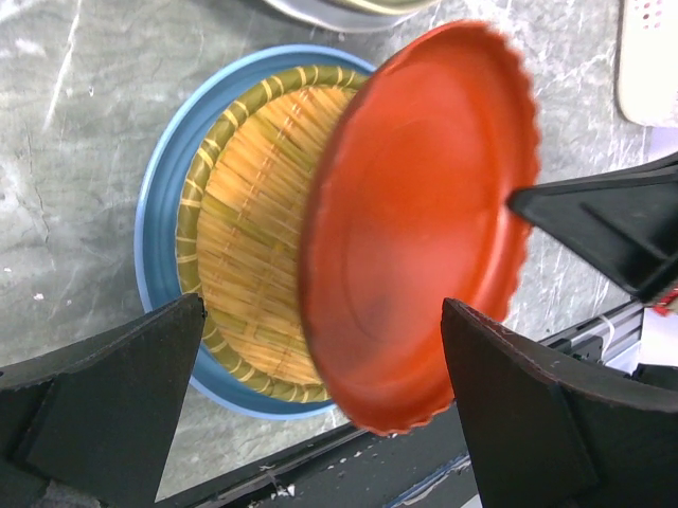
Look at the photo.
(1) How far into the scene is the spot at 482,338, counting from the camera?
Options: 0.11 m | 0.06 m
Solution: 0.11 m
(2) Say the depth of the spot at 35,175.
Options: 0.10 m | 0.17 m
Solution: 0.17 m
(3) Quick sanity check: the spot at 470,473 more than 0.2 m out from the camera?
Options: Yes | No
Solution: Yes
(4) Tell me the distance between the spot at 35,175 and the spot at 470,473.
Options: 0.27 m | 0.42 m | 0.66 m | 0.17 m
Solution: 0.42 m
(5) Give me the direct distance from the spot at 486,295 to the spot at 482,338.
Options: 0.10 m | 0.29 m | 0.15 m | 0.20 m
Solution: 0.15 m
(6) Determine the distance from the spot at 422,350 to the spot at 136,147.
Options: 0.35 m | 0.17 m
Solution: 0.17 m
